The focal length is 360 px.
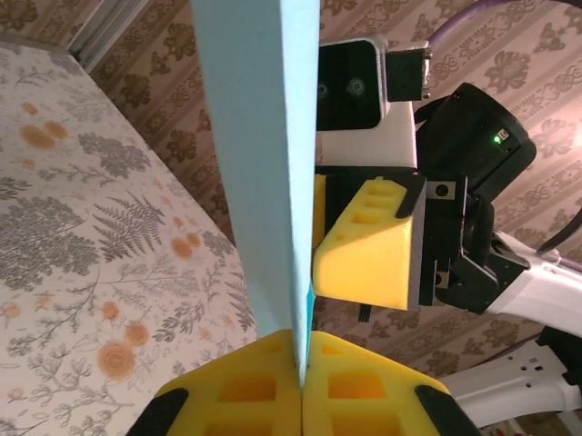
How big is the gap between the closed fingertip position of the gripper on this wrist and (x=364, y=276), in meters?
0.034

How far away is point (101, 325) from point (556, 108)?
732 mm

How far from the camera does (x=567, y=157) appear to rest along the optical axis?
0.598 metres

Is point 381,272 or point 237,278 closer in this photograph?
point 381,272

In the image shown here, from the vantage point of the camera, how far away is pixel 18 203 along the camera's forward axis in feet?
1.233

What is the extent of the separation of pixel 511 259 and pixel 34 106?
1.955ft

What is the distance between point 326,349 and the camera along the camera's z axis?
79 mm

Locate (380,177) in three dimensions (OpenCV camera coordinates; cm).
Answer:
(4.0, -1.9, 16.2)

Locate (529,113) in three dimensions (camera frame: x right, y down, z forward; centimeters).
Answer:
(39.6, -17.8, 58.9)

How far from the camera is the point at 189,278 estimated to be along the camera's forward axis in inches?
20.64

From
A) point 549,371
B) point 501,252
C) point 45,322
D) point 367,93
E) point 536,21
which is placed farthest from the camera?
point 536,21

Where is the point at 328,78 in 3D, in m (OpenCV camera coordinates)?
(0.017, -0.068, 0.171)

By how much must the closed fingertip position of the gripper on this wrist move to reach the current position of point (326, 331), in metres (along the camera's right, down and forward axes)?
(0.071, 0.214, 0.688)

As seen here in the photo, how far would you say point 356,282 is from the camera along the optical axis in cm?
11.6

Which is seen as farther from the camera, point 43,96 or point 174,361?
point 43,96

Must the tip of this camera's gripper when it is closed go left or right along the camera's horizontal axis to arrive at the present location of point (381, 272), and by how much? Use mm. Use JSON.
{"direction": "right", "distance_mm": 27}

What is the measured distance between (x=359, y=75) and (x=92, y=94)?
1.990 feet

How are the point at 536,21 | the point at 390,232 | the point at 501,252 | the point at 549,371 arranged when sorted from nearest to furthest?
the point at 390,232, the point at 501,252, the point at 549,371, the point at 536,21

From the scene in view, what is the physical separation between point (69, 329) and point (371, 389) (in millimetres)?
363

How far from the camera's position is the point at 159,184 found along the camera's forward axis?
608mm

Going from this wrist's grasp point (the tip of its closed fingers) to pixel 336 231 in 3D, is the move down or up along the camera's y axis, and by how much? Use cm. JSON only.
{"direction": "up", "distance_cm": 3.0}

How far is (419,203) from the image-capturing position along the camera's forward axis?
0.137 meters

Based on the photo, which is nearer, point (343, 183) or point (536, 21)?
point (343, 183)

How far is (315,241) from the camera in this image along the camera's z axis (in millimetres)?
161

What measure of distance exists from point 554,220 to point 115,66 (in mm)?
887

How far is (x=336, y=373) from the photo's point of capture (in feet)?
0.230

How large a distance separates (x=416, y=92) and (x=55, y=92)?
0.579 metres
